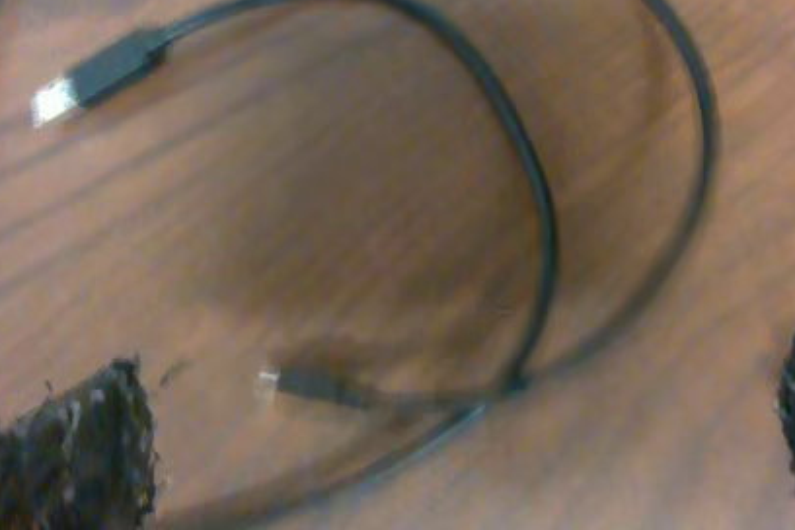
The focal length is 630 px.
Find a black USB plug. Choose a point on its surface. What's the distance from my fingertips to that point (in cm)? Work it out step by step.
Where the fingertips would meet: at (446, 408), depth ≈ 9.5 cm
Black USB plug: at (117, 65), depth ≈ 20.3 cm
Ahead = object depth - fingertip depth = 20.3 - 9.5 = 10.8 cm
Right of the fingertips ≈ -10.7 cm
Down from the fingertips ≈ -7.1 cm
Straight-line distance = sqrt(ahead^2 + right^2 + down^2) = sqrt(10.8^2 + (-10.7)^2 + (-7.1)^2) = 16.8 cm
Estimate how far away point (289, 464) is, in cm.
16.8
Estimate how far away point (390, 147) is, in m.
0.193
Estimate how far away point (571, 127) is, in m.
0.191
